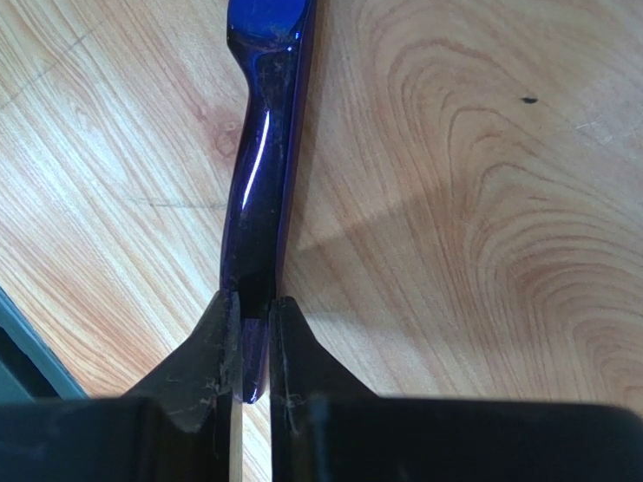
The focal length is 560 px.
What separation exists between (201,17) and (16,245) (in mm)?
107

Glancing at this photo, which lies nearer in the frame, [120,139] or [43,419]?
[43,419]

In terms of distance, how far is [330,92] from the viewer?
12.3 centimetres

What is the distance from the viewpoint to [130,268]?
16.7cm

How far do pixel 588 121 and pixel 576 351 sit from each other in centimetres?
5.4

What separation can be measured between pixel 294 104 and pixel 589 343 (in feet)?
0.282

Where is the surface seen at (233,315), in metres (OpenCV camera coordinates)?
(-0.020, 0.017, 0.127)

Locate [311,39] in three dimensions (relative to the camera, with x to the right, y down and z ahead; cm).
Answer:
(-0.2, -4.2, 11.7)

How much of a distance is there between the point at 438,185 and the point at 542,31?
0.036 metres

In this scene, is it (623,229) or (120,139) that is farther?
(120,139)

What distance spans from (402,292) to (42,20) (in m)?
0.114

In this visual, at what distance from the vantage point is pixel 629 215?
118mm

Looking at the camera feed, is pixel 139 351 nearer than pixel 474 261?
No

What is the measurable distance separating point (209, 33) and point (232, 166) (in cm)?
3.2

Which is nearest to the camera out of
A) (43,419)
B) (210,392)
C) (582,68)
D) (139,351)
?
(43,419)

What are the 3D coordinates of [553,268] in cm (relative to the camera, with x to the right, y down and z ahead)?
(5.0, 0.6, 12.8)

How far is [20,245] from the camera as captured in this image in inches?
6.99

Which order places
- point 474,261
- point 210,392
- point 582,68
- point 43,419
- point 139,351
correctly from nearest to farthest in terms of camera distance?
1. point 43,419
2. point 210,392
3. point 582,68
4. point 474,261
5. point 139,351

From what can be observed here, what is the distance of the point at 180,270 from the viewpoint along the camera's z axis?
16.1 cm

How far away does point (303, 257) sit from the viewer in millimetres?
146

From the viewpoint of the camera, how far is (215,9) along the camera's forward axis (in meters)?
0.122

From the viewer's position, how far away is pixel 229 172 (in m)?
0.141

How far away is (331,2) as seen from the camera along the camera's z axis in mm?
115
